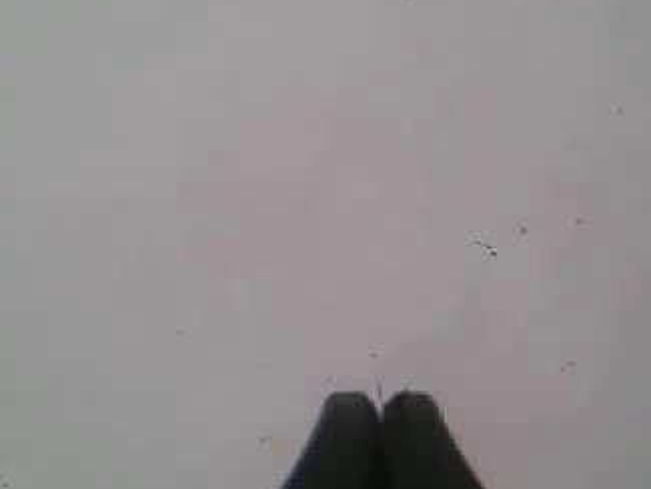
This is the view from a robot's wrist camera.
Camera-to-pixel (487,475) range? Answer in cm. Answer in JSON.

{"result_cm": 25.8}

Is pixel (379,257) or is pixel (141,81) the farther one from the camera? Answer in JSON.

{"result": "pixel (141,81)"}

depth from camera for pixel (391,341)
Answer in cm. Answer in JSON.

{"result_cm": 28.9}

Range to pixel (297,99)? Answer in cm. Answer in JSON.

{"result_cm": 37.2}

how far away is pixel (229,1) from the camera in this shot
Answer in cm. Answer in JSON.

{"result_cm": 41.9}

